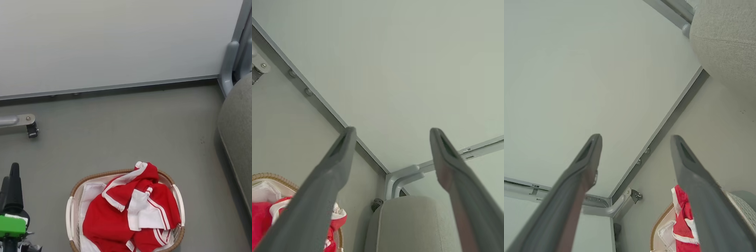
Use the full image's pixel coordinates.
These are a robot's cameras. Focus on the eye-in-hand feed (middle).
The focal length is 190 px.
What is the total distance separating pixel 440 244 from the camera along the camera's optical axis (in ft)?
1.810

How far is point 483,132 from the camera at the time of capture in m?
0.804

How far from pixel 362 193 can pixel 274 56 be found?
0.728 meters

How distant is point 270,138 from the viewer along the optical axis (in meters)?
0.622

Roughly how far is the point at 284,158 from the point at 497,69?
81.4 centimetres

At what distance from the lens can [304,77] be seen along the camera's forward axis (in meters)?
0.767

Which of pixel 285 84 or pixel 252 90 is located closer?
pixel 252 90

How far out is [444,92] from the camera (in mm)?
730

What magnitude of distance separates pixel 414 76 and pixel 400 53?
99 mm

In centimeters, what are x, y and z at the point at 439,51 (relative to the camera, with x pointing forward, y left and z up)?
(64.9, -21.8, 26.1)

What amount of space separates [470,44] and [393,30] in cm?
26.5

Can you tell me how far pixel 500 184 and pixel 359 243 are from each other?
31.55 inches

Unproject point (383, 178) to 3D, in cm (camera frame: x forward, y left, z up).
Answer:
(111.0, -3.5, -31.8)

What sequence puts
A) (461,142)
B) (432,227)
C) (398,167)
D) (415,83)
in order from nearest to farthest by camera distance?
(432,227), (415,83), (461,142), (398,167)

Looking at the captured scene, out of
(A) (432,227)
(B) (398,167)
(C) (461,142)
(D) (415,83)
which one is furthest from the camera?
(B) (398,167)

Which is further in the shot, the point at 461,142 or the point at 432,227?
the point at 461,142

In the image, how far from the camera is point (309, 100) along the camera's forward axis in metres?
0.867

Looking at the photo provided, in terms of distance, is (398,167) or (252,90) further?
(398,167)

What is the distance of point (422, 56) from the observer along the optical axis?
667mm

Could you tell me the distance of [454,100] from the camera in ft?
2.430

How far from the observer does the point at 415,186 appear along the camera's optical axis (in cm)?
106.3

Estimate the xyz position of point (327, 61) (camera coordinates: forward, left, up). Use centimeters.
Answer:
(71.9, 18.8, 24.4)

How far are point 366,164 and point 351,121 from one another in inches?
11.79
